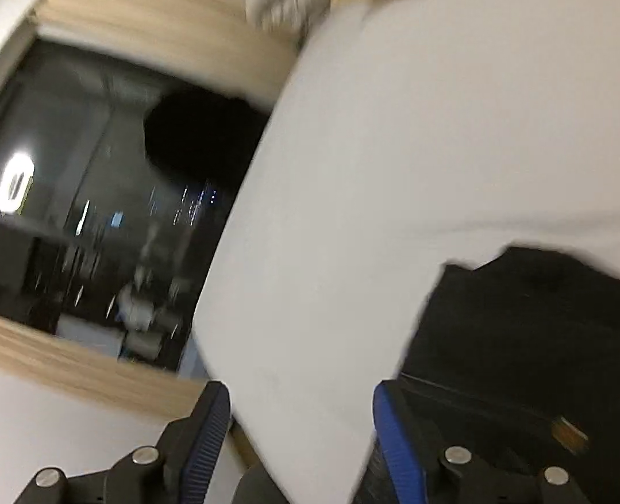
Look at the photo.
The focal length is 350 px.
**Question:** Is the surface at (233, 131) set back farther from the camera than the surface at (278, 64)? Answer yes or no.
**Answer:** no

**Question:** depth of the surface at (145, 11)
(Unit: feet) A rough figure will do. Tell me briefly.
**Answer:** 7 ft.

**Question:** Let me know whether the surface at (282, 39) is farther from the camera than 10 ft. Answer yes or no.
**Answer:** no

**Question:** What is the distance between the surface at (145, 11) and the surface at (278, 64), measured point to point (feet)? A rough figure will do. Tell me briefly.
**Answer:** Just about 4 ft.

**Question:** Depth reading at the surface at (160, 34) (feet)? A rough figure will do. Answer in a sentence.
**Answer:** That's 7 ft.

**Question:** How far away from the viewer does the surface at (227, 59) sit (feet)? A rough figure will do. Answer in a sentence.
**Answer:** That's 7 ft.

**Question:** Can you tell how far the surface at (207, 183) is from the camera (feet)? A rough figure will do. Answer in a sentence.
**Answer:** It's roughly 7 ft from the lens.

